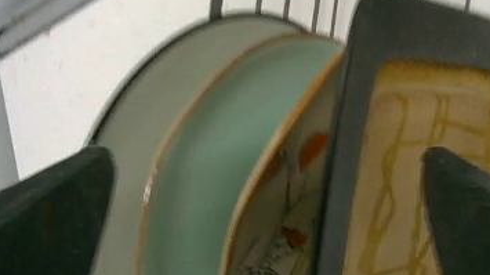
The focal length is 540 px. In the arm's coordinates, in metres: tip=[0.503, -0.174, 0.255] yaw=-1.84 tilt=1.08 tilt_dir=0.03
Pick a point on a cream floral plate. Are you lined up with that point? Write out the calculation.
Cream floral plate: at (276, 272)
Spot straight below the gripper: (316, 157)
Error right in the image ≈ -0.050 m
Error up in the image ≈ -0.052 m
Image right, in the arm's axes = (cos(yaw), sin(yaw)) = (cos(-1.84), sin(-1.84)) = (-0.266, -0.964)
Image up, in the arm's axes = (-sin(yaw), cos(yaw)) = (0.964, -0.266)
Move = error right × image right + error up × image up = -0.050 × (-0.266, -0.964) + (-0.052) × (0.964, -0.266) = (-0.037, 0.062) m
New position = tip + move = (0.503, -0.174) + (-0.037, 0.062) = (0.466, -0.112) m
Length of the move = √((-0.037)² + 0.062²) = 0.072 m
Lined up (within 0.02 m)? 0.072 ≥ 0.02, so no
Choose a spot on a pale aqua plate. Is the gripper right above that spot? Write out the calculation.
Pale aqua plate: at (198, 231)
Spot straight below the gripper: (316, 157)
Error right in the image ≈ -0.072 m
Error up in the image ≈ -0.031 m
Image right, in the arm's axes = (cos(yaw), sin(yaw)) = (cos(-1.84), sin(-1.84)) = (-0.266, -0.964)
Image up, in the arm's axes = (-sin(yaw), cos(yaw)) = (0.964, -0.266)
Move = error right × image right + error up × image up = -0.072 × (-0.266, -0.964) + (-0.031) × (0.964, -0.266) = (-0.011, 0.078) m
New position = tip + move = (0.503, -0.174) + (-0.011, 0.078) = (0.492, -0.096) m
Length of the move = √((-0.011)² + 0.078²) = 0.079 m
Lined up (within 0.02 m)? 0.079 ≥ 0.02, so no
